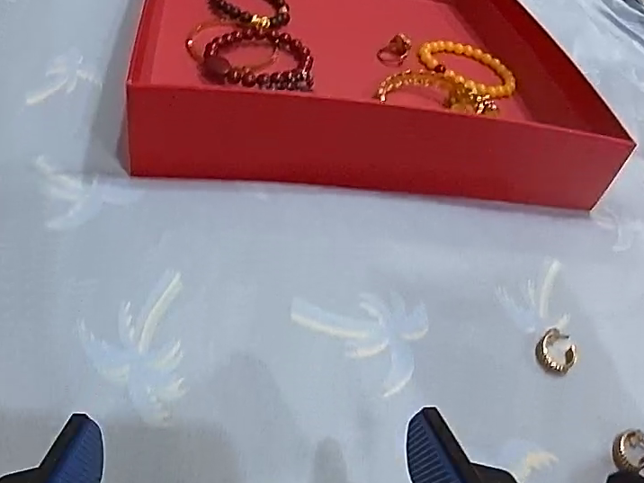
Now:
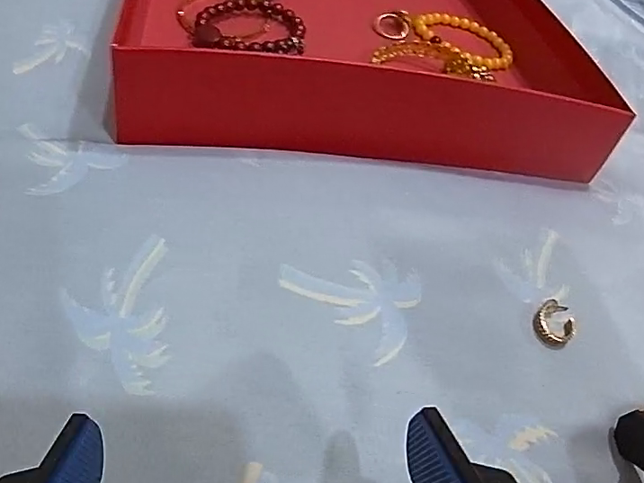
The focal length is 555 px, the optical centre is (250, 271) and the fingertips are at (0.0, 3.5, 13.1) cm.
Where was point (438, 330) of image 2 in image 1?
[443, 359]
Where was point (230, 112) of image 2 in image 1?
[242, 148]
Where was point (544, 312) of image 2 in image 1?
[546, 341]
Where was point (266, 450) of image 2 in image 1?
[278, 477]
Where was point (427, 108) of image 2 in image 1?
[432, 142]
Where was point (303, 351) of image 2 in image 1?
[313, 382]
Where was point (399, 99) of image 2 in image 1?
[405, 134]
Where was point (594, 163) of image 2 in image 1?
[595, 191]
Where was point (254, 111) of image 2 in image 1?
[265, 146]
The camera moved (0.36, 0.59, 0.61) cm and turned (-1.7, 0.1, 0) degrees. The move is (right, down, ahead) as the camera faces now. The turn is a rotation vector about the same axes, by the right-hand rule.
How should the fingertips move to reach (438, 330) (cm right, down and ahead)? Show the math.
Same point in image 1: (443, 359)
Lens distortion: too large to triangulate
Estimated depth ≈ 18.2 cm
Right of the camera ≈ 6.4 cm
Down from the camera ≈ 2.0 cm
Offset = (right, down, depth) − fingertips = (6.4, 2.0, 18.2) − (0.0, 3.5, 13.1) = (6.4, -1.5, 5.1) cm
Between the fingers? no
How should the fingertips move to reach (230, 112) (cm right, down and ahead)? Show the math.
Same point in image 1: (242, 148)
Lens distortion: too large to triangulate
Estimated depth ≈ 20.8 cm
Right of the camera = (x − centre x) × depth ÷ focal length = (230 − 250) × 20.8 ÷ 555 = -0.7 cm
Down from the camera = (y − centre y) × depth ÷ focal length = (112 − 271) × 20.8 ÷ 555 = -6.0 cm
Offset = (right, down, depth) − fingertips = (-0.7, -6.0, 20.8) − (0.0, 3.5, 13.1) = (-0.7, -9.5, 7.7) cm
Between the fingers? no
